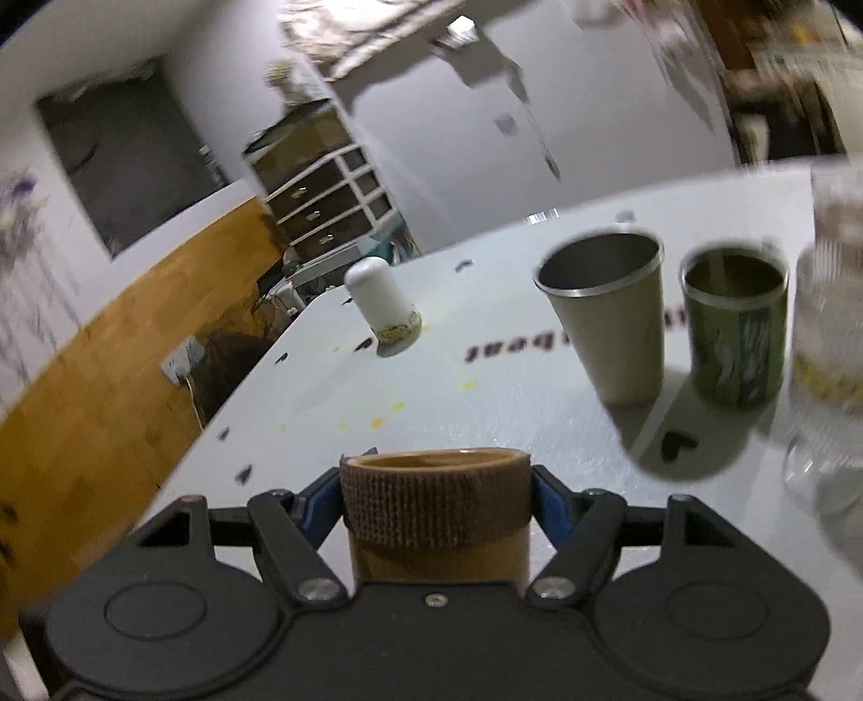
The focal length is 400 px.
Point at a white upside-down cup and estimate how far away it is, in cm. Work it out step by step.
Position in the image: (381, 300)
Edge pixels: (358, 262), (405, 338)
Apparent span = √((405 - 358)² + (338 - 262)²) = 89 px
Actual span ≈ 11.3 cm
Distance = focal length · actual span / apparent span = 400 · 11.3 / 89 = 50.8 cm
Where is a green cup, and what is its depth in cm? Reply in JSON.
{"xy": [737, 329], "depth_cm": 17.5}
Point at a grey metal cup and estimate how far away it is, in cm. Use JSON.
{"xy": [610, 318], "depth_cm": 21.1}
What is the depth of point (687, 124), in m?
0.824
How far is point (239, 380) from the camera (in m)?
1.060
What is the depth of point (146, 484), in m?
0.940
